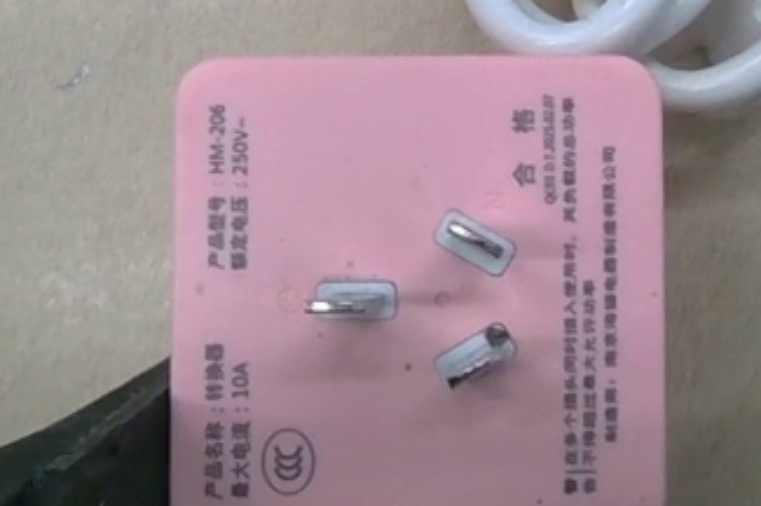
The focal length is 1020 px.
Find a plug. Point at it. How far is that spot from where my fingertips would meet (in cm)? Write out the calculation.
Where the fingertips would meet: pixel (501, 398), depth ≈ 14.8 cm
Plug: pixel (417, 197), depth ≈ 12.1 cm
Ahead = object depth − fingertip depth = 12.1 − 14.8 = -2.7 cm
Right of the fingertips ≈ -1.0 cm
Down from the fingertips ≈ -2.9 cm
Straight-line distance = √(ahead² + right² + down²) = √((-2.7)² + (-1.0)² + (-2.9)²) = 4.1 cm
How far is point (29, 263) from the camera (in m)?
0.185
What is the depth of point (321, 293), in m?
0.117
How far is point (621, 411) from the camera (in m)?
0.119
